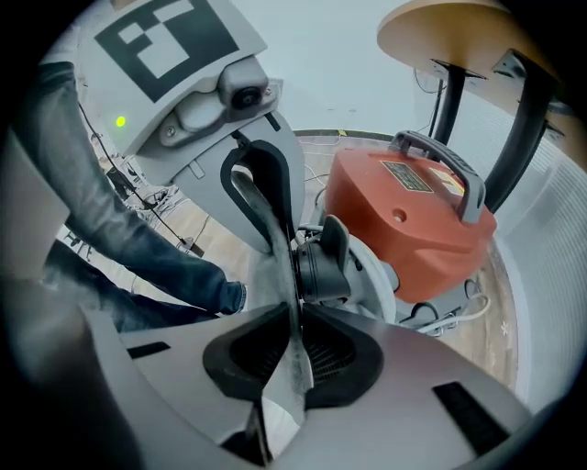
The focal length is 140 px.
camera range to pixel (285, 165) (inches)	4.0
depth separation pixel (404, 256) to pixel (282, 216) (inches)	1.4
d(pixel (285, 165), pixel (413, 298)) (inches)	6.8
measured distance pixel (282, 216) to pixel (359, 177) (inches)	3.0
